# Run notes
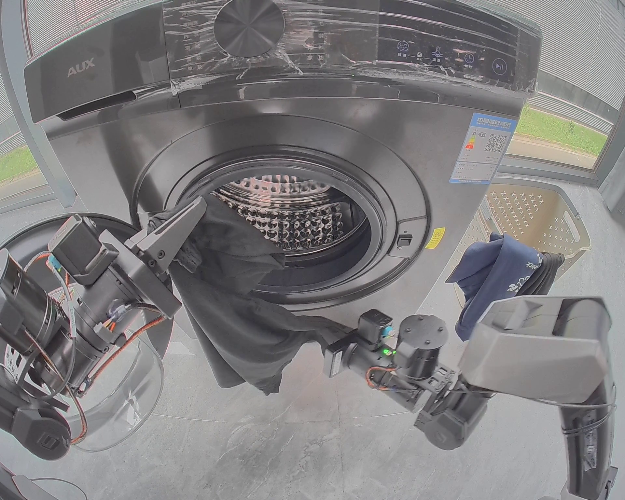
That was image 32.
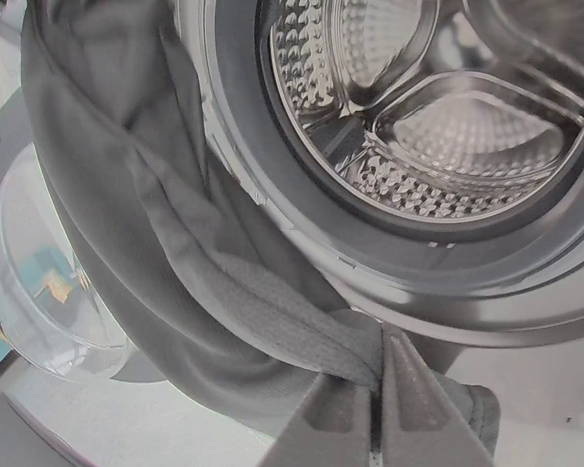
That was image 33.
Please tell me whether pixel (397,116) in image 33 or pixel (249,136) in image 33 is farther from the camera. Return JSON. {"estimate": "pixel (397,116) in image 33"}
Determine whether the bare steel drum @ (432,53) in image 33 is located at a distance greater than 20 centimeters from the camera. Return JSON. {"estimate": true}
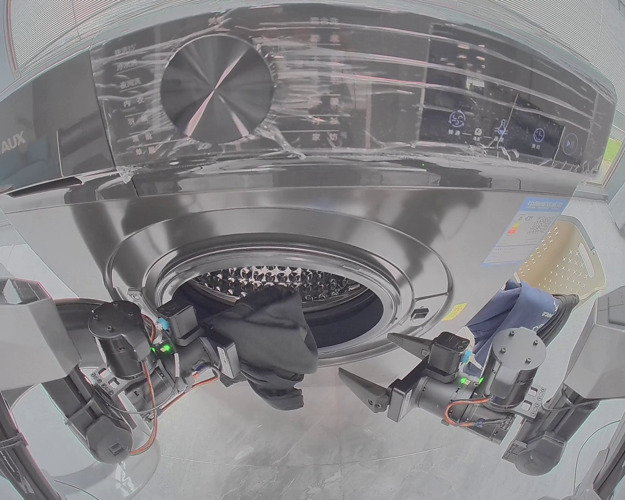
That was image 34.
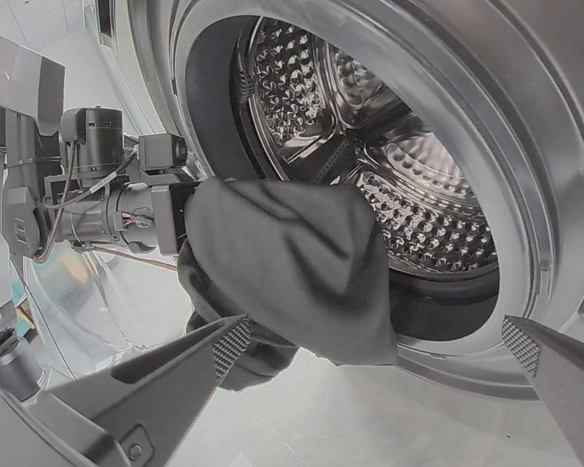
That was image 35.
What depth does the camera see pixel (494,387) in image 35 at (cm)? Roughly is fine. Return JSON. {"estimate_cm": 18}
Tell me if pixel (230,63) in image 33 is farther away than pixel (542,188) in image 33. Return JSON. {"estimate": true}
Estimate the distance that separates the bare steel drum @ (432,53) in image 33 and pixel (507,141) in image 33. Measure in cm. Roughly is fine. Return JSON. {"estimate_cm": 18}
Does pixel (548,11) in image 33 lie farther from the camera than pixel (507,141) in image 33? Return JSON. {"estimate": false}
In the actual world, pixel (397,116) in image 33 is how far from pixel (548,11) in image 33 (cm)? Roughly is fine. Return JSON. {"estimate_cm": 30}
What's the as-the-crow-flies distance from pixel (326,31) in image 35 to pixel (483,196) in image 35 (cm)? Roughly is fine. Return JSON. {"estimate_cm": 8}
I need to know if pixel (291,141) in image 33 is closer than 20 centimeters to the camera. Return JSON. {"estimate": false}
